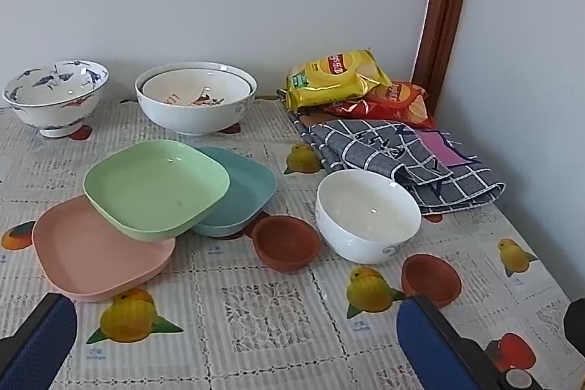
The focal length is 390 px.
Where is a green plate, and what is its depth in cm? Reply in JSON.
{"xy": [152, 189], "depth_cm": 43.8}
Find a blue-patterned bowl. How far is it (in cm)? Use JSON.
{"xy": [30, 92], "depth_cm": 58.9}
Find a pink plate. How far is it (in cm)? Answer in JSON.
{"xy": [86, 256], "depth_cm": 38.4}
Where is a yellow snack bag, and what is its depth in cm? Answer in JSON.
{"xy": [332, 79], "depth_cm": 63.5}
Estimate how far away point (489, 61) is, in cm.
62.3
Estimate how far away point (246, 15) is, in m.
0.670
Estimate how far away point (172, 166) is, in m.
0.457
